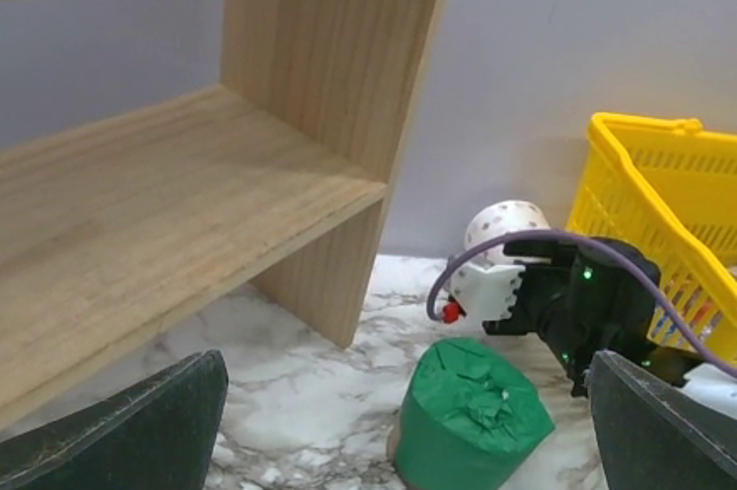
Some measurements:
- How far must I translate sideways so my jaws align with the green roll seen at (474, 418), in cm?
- right by 3.9 cm
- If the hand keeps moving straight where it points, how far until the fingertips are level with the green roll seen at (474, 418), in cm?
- 17.4 cm
